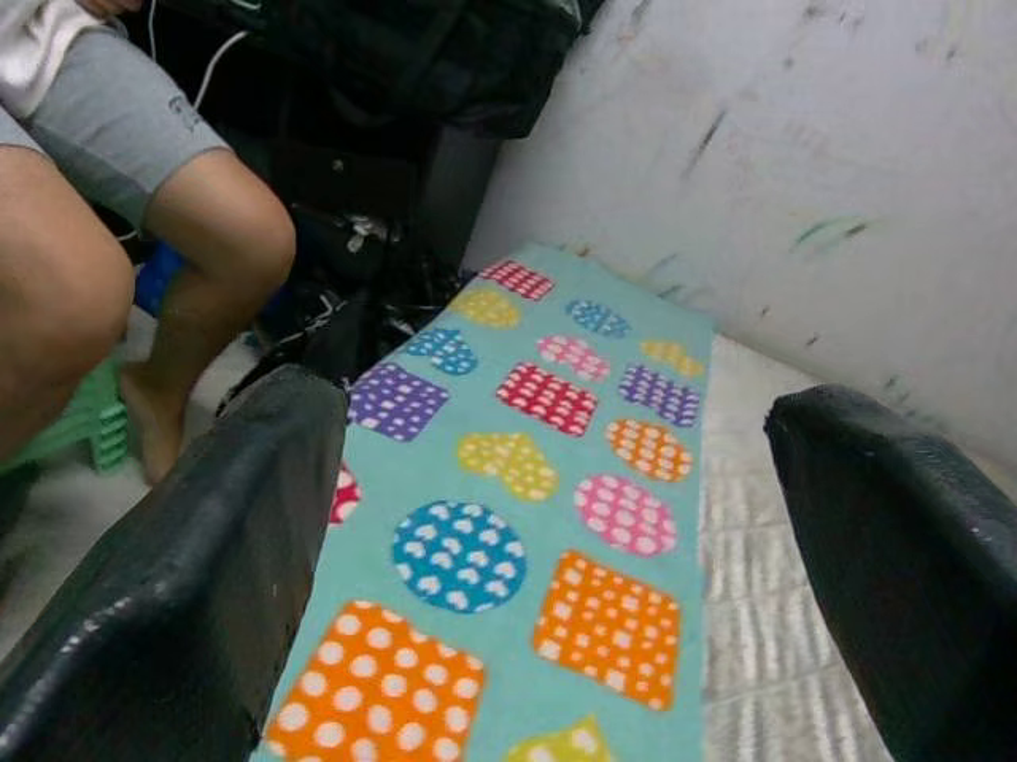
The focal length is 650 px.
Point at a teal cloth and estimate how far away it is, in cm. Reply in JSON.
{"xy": [531, 697], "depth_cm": 48.6}
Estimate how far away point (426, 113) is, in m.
0.97
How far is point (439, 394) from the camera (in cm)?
77.3
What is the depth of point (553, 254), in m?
1.31
